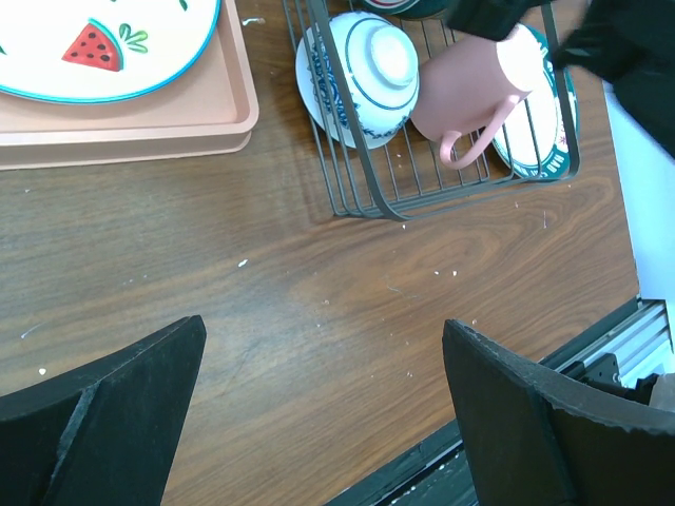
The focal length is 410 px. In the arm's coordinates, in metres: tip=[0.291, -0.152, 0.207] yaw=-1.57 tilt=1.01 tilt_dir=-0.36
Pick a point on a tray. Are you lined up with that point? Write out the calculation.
Tray: at (138, 131)
Spot straight below the gripper: (204, 304)
Error right in the image ≈ -0.054 m
Error up in the image ≈ 0.115 m
Image right, in the arm's axes = (cos(yaw), sin(yaw)) = (cos(-1.57), sin(-1.57)) = (0.001, -1.000)
Image up, in the arm's axes = (-sin(yaw), cos(yaw)) = (1.000, 0.001)
Move = error right × image right + error up × image up = -0.054 × (0.001, -1.000) + 0.115 × (1.000, 0.001) = (0.115, 0.054) m
Goal = tip + move = (0.291, -0.152) + (0.115, 0.054) = (0.406, -0.098) m
Distance to move = √(0.115² + 0.054²) = 0.127 m
Lined up (within 0.02 m)? 0.127 ≥ 0.02, so no
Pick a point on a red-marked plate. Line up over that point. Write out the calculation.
Red-marked plate: at (107, 43)
Spot straight below the gripper: (204, 304)
Error right in the image ≈ -0.075 m
Error up in the image ≈ 0.172 m
Image right, in the arm's axes = (cos(yaw), sin(yaw)) = (cos(-1.57), sin(-1.57)) = (0.001, -1.000)
Image up, in the arm's axes = (-sin(yaw), cos(yaw)) = (1.000, 0.001)
Move = error right × image right + error up × image up = -0.075 × (0.001, -1.000) + 0.172 × (1.000, 0.001) = (0.172, 0.075) m
Goal = tip + move = (0.291, -0.152) + (0.172, 0.075) = (0.463, -0.077) m
Distance to move = √(0.172² + 0.075²) = 0.188 m
Already lined up (within 0.02 m)? 0.188 ≥ 0.02, so no
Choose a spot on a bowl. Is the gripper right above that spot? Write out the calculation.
Bowl: at (369, 63)
Spot straight below the gripper: (204, 304)
Error right in the image ≈ 0.101 m
Error up in the image ≈ 0.186 m
Image right, in the arm's axes = (cos(yaw), sin(yaw)) = (cos(-1.57), sin(-1.57)) = (0.001, -1.000)
Image up, in the arm's axes = (-sin(yaw), cos(yaw)) = (1.000, 0.001)
Move = error right × image right + error up × image up = 0.101 × (0.001, -1.000) + 0.186 × (1.000, 0.001) = (0.186, -0.101) m
Goal = tip + move = (0.291, -0.152) + (0.186, -0.101) = (0.477, -0.253) m
Distance to move = √(0.186² + (-0.101)²) = 0.212 m
Lined up (within 0.02 m)? 0.212 ≥ 0.02, so no
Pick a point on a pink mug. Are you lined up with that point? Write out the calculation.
Pink mug: at (475, 89)
Spot straight below the gripper: (204, 304)
Error right in the image ≈ 0.197 m
Error up in the image ≈ 0.183 m
Image right, in the arm's axes = (cos(yaw), sin(yaw)) = (cos(-1.57), sin(-1.57)) = (0.001, -1.000)
Image up, in the arm's axes = (-sin(yaw), cos(yaw)) = (1.000, 0.001)
Move = error right × image right + error up × image up = 0.197 × (0.001, -1.000) + 0.183 × (1.000, 0.001) = (0.183, -0.197) m
Goal = tip + move = (0.291, -0.152) + (0.183, -0.197) = (0.474, -0.349) m
Distance to move = √(0.183² + (-0.197)²) = 0.269 m
Lined up (within 0.02 m)? 0.269 ≥ 0.02, so no
